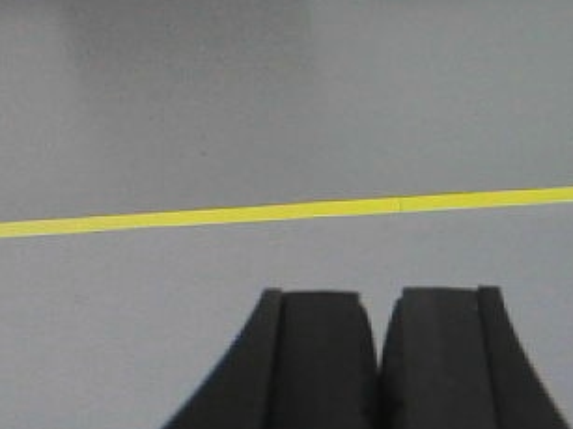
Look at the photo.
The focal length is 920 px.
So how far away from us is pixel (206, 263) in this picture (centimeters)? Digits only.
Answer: 166.8
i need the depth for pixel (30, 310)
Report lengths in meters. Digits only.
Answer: 1.631
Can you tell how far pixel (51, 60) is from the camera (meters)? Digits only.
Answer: 2.592
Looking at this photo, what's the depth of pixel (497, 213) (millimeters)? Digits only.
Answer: 1665
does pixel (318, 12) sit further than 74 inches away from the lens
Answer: yes
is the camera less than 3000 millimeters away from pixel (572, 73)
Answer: yes
